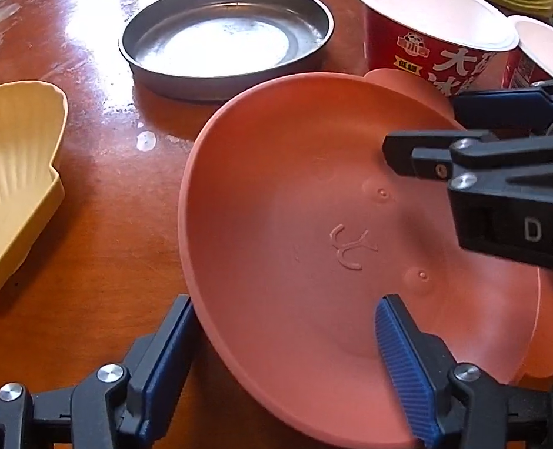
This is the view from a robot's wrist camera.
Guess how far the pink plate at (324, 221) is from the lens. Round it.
14 cm

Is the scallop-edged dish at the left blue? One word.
Yellow

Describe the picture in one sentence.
Black gripper fingers are around a reddish-pink plate tilted up on a shiny brown wooden table, with a metal dish, red-and-white paper cups and part of a yellow dish nearby.

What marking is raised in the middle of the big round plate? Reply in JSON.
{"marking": "a smile-like curved line"}

